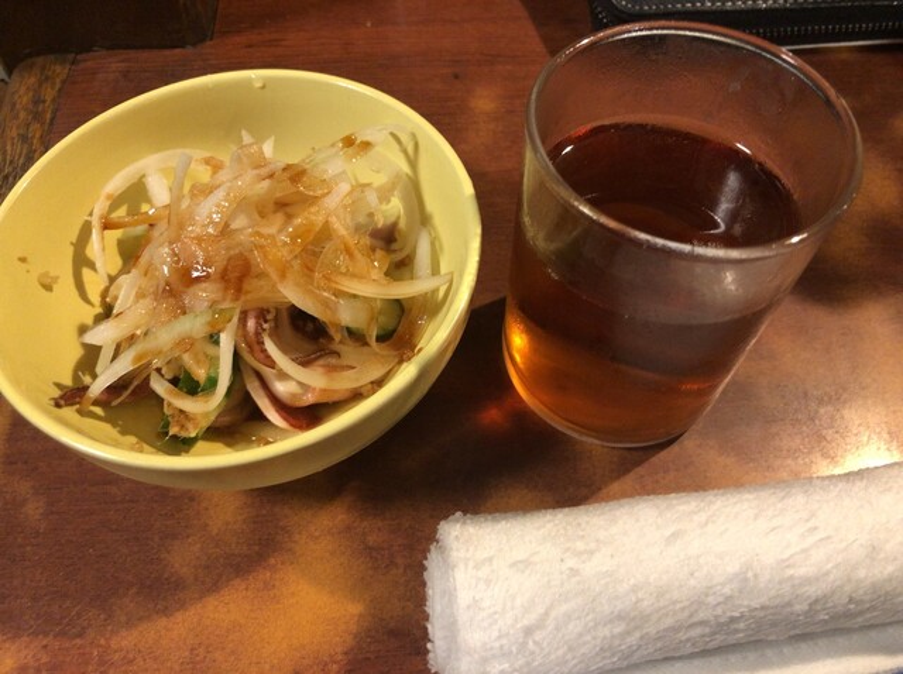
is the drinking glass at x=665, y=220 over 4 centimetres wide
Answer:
yes
